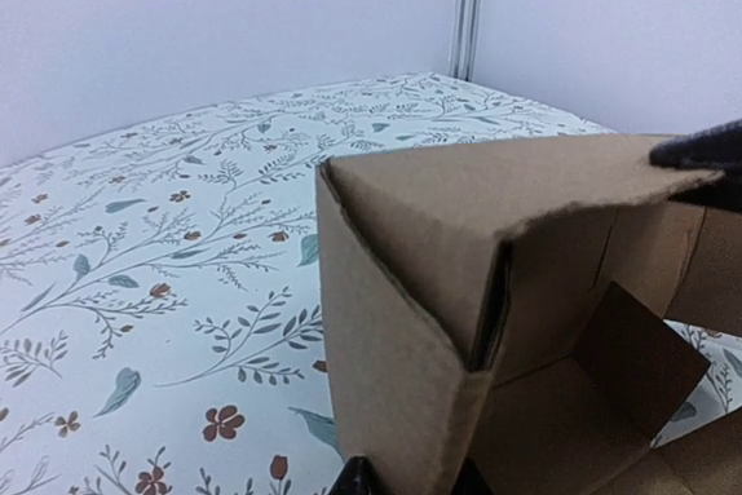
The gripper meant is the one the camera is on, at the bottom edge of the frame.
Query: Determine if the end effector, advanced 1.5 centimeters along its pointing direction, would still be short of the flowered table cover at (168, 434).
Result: yes
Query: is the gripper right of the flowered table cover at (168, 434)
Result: yes
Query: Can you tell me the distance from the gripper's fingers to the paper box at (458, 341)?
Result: 58 millimeters
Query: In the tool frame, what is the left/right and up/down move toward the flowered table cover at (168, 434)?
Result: 90 millimeters left; 33 millimeters down
